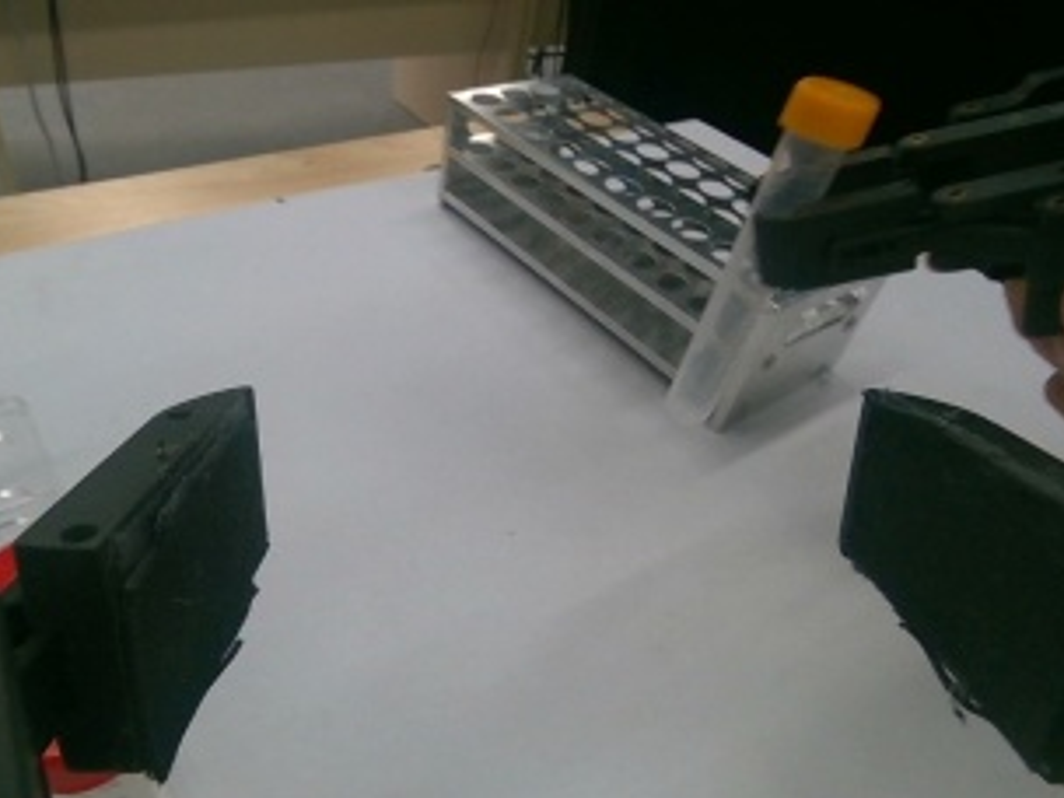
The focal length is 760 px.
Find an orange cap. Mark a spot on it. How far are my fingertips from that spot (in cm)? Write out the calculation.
Where the fingertips would meet: pixel (543, 433), depth ≈ 11.2 cm
Orange cap: pixel (827, 113), depth ≈ 18.9 cm
Forward = object depth − fingertip depth = 18.9 − 11.2 = 7.7 cm
Right of the fingertips ≈ 7.8 cm
Down from the fingertips ≈ -7.9 cm
Distance = √(forward² + right² + down²) = √(7.7² + 7.8² + (-7.9)²) = 13.5 cm
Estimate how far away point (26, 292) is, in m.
0.38
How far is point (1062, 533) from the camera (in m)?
0.07
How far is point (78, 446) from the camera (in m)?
0.31
